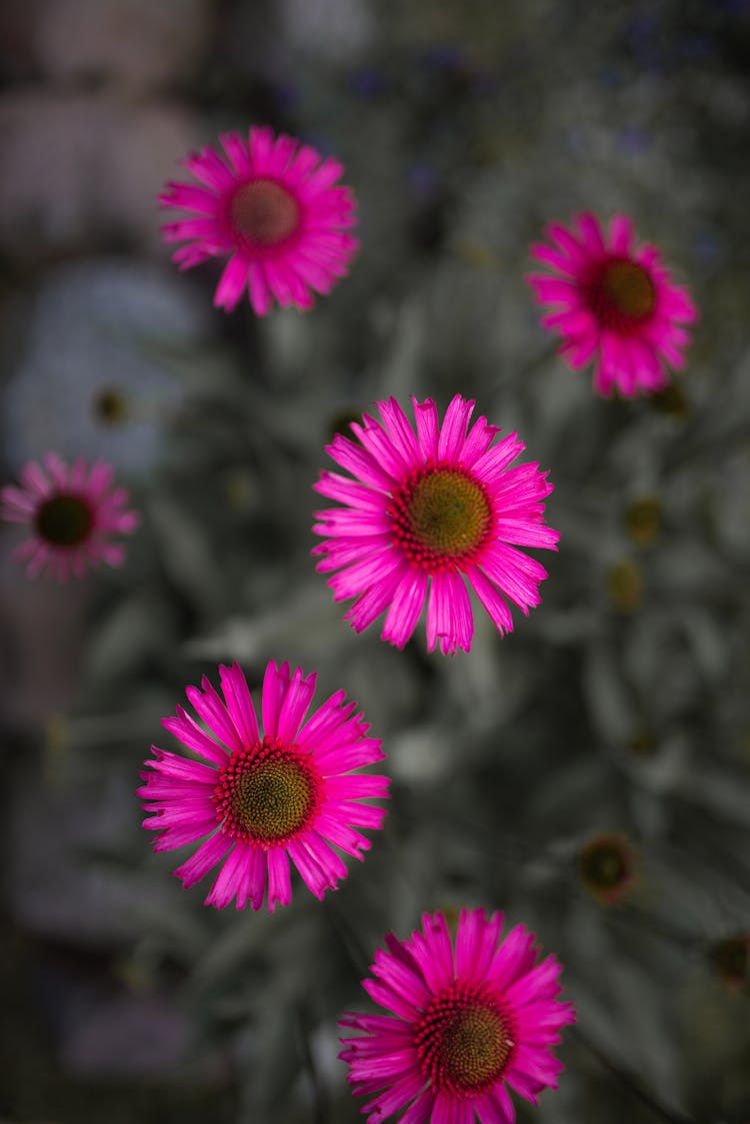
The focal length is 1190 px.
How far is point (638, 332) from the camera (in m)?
0.435
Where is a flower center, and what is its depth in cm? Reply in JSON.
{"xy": [268, 793], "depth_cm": 32.9}
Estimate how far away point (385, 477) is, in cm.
34.4
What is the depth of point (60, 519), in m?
0.480
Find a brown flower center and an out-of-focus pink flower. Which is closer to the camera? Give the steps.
Brown flower center: pixel (463, 1041), depth ≈ 33.6 cm
Out-of-focus pink flower: pixel (264, 219), depth ≈ 39.6 cm
Comparison: 33.6 < 39.6
Closer: brown flower center
